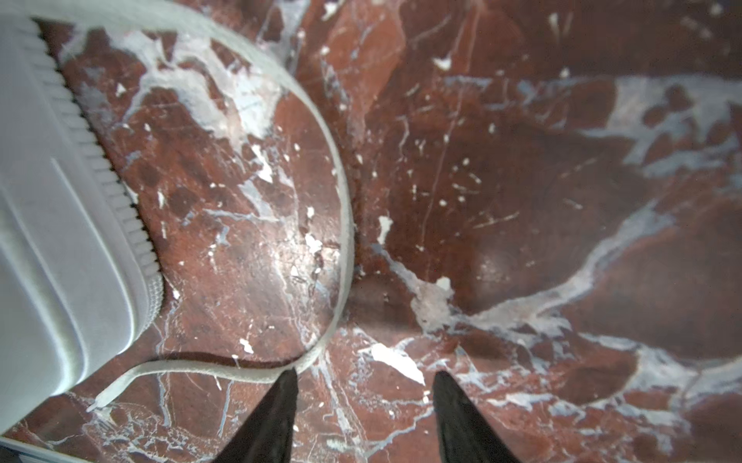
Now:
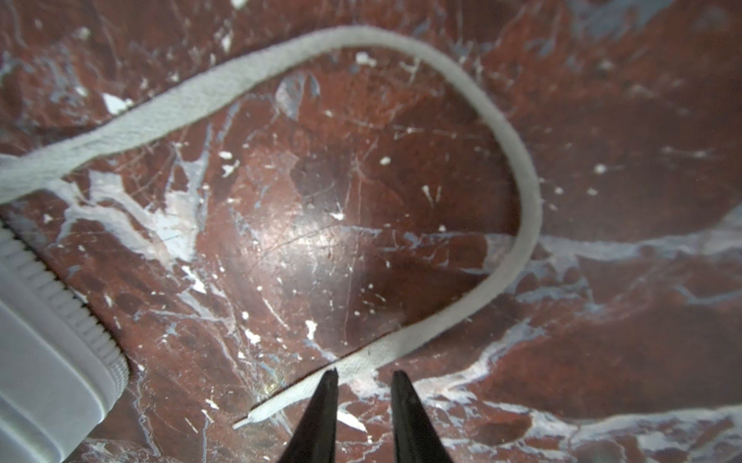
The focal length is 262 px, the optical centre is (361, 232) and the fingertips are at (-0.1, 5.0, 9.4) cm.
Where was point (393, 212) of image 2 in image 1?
[510, 53]
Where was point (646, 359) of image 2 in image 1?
out of view
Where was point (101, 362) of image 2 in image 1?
[140, 272]
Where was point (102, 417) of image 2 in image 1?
[128, 343]
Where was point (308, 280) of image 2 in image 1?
[394, 157]
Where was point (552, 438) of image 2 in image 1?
[661, 391]
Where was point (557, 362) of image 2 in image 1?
[684, 267]
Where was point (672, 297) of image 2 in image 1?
out of view
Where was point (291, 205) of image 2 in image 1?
[393, 51]
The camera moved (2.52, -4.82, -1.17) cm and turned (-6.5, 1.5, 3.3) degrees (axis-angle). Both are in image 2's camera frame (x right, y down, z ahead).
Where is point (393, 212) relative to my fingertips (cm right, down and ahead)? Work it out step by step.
Same point in image 1: (510, 53)
Lens distortion: small
Without the rotation = (510, 53) rotated by (6.5, -1.5, -3.3) degrees = (502, 0)
Parallax in y = 0 − 212 = -212 px
Pixels from centre = 0 − 232 = -232 px
Depth = (focal length × move down − pixels from centre × move ahead) / parallax = (262 × (-4.82) − (-232) × (-1.17)) / (-212) = (-1262.84 − 271.44) / (-212) = -1534.28 / (-212) = 7.2 cm
Right of the camera = (x − centre x) × depth / focal length = (393 − 361) × 7.2 / 262 = 0.9 cm
Down from the camera = (y − centre y) × depth / focal length = (212 − 232) × 7.2 / 262 = -0.5 cm
From the fingertips = (right, down, depth) − fingertips = (0.9, -0.5, 7.2) − (-0.1, 5.0, 9.4) = (1.0, -5.5, -2.2) cm
Between the fingers? no
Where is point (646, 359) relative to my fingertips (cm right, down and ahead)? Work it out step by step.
Same point in image 1: out of view, so can't triangulate
Depth by eye ≈ 8.7 cm
Right of the camera ≈ 9.5 cm
Down from the camera ≈ 3.9 cm
From the fingertips = (right, down, depth) − fingertips = (9.5, 3.9, 8.7) − (-0.1, 5.0, 9.4) = (9.6, -1.1, -0.7) cm
Between the fingers? no
